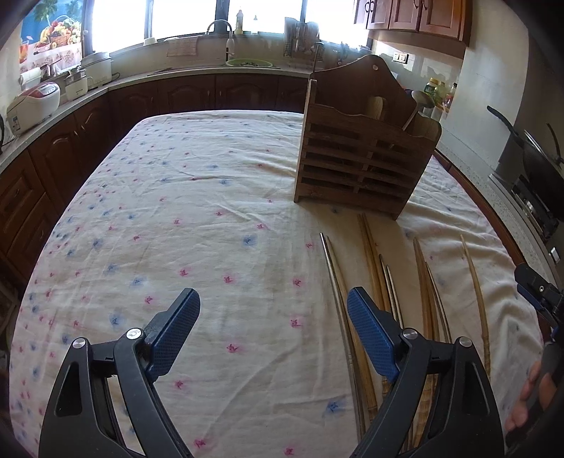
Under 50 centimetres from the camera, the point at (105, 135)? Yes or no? No
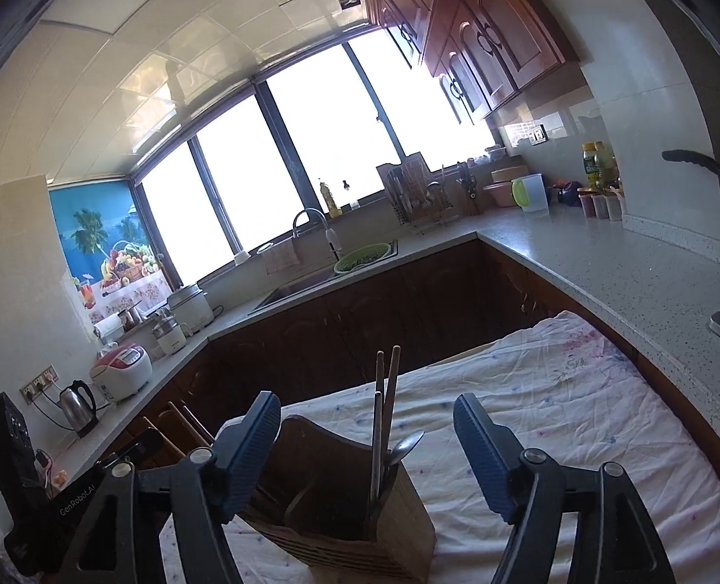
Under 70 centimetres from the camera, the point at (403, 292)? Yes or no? No
